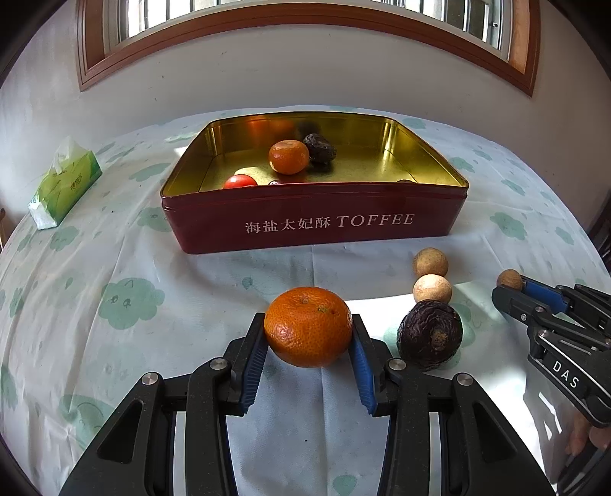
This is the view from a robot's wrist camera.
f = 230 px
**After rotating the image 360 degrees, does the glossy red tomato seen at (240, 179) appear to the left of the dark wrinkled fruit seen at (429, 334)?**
yes

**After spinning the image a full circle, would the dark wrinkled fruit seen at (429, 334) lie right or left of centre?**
right

